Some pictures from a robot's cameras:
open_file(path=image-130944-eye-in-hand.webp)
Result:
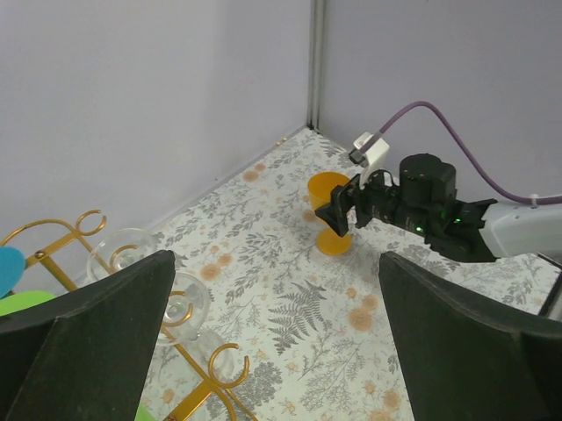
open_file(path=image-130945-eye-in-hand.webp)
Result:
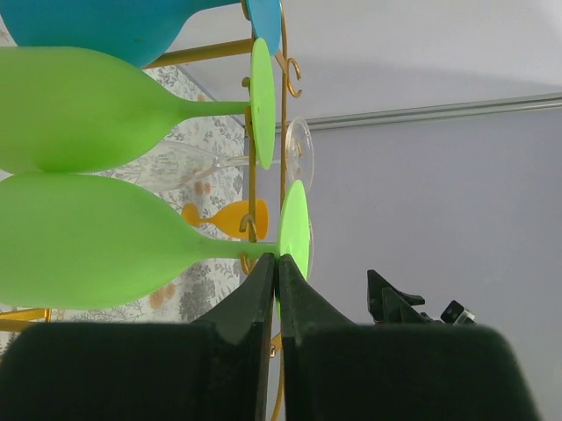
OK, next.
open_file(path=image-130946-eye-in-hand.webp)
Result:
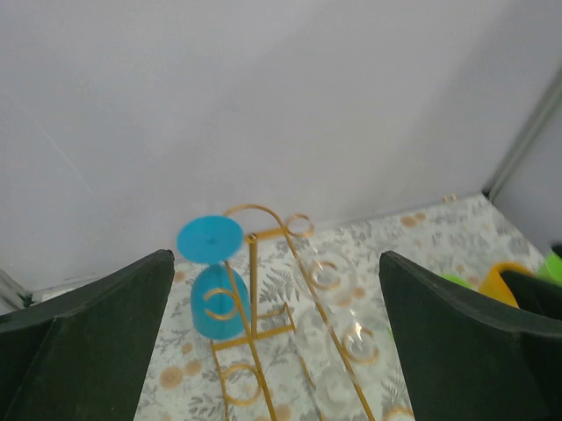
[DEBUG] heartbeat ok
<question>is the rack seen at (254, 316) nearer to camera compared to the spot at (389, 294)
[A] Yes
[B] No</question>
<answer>B</answer>
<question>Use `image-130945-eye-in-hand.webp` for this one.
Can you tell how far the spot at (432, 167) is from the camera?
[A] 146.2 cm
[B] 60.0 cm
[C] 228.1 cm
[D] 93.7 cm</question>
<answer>D</answer>
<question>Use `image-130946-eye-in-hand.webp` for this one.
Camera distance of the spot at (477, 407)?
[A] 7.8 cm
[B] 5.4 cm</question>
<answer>A</answer>
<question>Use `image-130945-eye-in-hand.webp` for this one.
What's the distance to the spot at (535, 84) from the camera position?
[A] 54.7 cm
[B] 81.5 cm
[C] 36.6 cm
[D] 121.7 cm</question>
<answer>B</answer>
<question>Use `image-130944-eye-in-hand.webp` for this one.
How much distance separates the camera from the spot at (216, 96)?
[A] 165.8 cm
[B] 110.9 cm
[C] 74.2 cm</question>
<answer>C</answer>
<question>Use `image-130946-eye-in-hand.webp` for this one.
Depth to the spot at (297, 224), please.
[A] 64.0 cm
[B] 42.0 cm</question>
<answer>B</answer>
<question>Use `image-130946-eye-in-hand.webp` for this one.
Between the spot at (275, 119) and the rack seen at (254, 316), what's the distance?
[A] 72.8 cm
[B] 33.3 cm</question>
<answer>B</answer>
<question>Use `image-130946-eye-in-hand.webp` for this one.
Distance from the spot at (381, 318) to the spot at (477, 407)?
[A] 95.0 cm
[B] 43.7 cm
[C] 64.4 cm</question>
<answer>C</answer>
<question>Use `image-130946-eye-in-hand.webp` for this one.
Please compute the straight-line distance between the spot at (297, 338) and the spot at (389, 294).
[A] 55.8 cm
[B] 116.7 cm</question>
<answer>A</answer>
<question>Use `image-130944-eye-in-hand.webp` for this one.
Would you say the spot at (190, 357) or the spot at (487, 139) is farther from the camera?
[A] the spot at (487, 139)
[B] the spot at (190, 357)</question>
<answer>A</answer>
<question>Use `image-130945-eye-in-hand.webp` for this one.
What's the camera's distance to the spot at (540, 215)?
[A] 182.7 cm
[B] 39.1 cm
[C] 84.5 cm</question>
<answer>C</answer>
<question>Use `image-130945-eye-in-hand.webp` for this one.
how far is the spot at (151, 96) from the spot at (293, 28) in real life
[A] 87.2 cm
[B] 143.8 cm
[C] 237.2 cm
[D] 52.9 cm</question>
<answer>D</answer>
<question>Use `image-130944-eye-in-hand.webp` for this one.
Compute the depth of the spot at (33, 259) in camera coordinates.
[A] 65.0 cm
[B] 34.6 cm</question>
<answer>B</answer>
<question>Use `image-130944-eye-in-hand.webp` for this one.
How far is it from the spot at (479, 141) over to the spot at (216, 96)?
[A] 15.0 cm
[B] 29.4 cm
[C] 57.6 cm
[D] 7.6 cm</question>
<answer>C</answer>
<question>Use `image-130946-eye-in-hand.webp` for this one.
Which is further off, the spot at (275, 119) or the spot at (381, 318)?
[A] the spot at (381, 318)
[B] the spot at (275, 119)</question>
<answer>A</answer>
